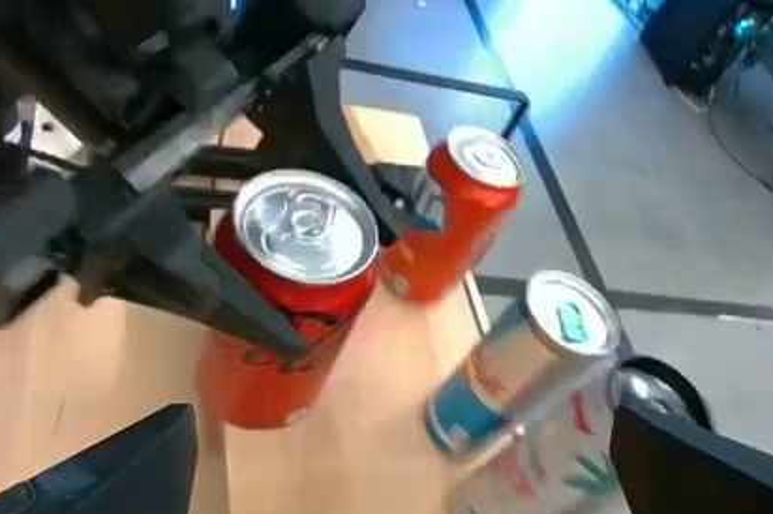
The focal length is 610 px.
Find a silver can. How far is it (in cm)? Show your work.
Position in the image: (546, 484)
Opposite edges: (543, 416), (604, 507)
Size in the image = √((604 − 543)² + (507 − 416)²) = 110 px
Physical size ≈ 4.7 cm
Distance = focal length × physical size ÷ size in the image = 610 × 4.7 ÷ 110 = 26.1 cm
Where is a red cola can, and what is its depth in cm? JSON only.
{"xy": [297, 233], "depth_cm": 22.4}
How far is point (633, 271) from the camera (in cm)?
202.7
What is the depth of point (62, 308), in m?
0.418
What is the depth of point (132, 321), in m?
0.429
